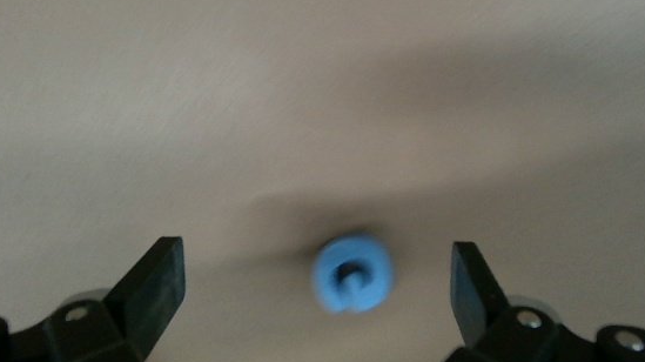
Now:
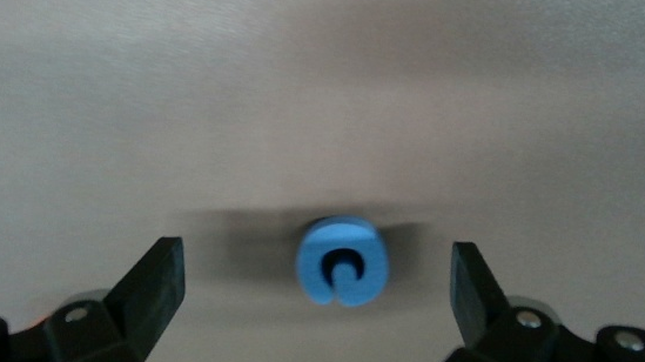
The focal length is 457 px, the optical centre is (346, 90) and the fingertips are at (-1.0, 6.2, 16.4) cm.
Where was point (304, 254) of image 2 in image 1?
[318, 267]
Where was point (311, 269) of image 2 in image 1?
[325, 281]
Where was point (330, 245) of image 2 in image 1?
[343, 257]
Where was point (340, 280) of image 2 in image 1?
[351, 289]
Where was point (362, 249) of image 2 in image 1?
[371, 260]
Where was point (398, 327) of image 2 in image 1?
[406, 328]
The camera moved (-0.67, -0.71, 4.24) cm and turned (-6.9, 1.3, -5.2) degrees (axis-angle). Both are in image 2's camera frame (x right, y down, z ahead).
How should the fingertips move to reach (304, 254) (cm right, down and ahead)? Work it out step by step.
Match in image 1: (318, 267)
Lens distortion: small
With the camera's turn undone = (318, 267) rotated by (6.9, -1.3, 5.2) degrees = (296, 203)
Disparity in y = 203 - 254 = -51 px
Pixels from centre = 203 - 90 = 113 px
Depth = (focal length · move down - pixels from centre · move ahead) / disparity = (457 · (-0.71) - 113 · 4.24) / (-51) = (-324.47 - 479.12) / (-51) = -803.59 / (-51) = 15.8 cm
Right of the camera = (x - centre x) · depth / focal length = (304 - 346) · 15.8 / 457 = -1.5 cm
Down from the camera = (y - centre y) · depth / focal length = (254 - 90) · 15.8 / 457 = 5.7 cm
From the fingertips = (right, down, depth) - fingertips = (-1.5, 5.7, 15.8) - (-1.0, 6.2, 16.4) = (-0.5, -0.5, -0.6) cm
Between the fingers? yes
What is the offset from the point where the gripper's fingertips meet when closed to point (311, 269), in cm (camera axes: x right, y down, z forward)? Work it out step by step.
Match in image 1: (325, 281)
Lens distortion: small
With the camera's turn undone = (325, 281) rotated by (6.9, -1.3, 5.2) degrees = (302, 216)
Disparity in y = 216 - 269 = -53 px
Pixels from centre = 216 - 90 = 126 px
Depth = (focal length · move down - pixels from centre · move ahead) / disparity = (457 · (-0.71) - 126 · 4.24) / (-53) = (-324.47 - 534.24) / (-53) = -858.71 / (-53) = 16.2 cm
Right of the camera = (x - centre x) · depth / focal length = (311 - 346) · 16.2 / 457 = -1.2 cm
Down from the camera = (y - centre y) · depth / focal length = (269 - 90) · 16.2 / 457 = 6.3 cm
From the fingertips = (right, down, depth) - fingertips = (-1.2, 6.3, 16.2) - (-1.0, 6.2, 16.4) = (-0.2, 0.1, -0.2) cm
Between the fingers? yes
